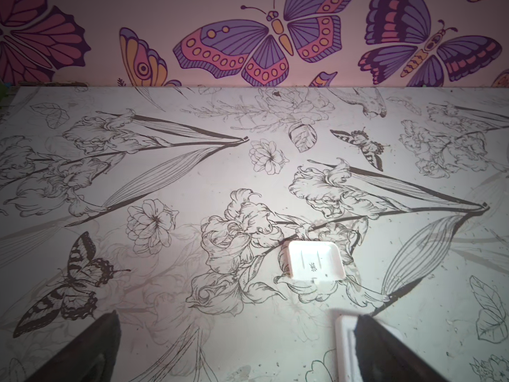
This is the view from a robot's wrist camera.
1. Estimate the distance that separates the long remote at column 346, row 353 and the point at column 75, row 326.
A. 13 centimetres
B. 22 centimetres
B
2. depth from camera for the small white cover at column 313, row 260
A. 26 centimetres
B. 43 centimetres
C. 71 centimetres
A
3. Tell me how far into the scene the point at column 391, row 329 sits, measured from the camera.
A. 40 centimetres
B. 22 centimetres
B
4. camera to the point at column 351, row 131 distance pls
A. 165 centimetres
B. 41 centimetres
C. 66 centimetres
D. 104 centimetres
B
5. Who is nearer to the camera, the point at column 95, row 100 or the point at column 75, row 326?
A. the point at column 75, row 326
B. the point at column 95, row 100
A
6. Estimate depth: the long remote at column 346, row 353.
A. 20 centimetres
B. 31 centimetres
A
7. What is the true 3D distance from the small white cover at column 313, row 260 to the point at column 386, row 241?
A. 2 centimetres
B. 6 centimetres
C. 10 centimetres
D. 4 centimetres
C
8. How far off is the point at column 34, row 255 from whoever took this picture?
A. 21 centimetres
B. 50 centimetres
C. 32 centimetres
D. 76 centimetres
A
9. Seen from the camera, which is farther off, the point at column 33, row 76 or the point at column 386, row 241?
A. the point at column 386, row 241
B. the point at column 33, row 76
B
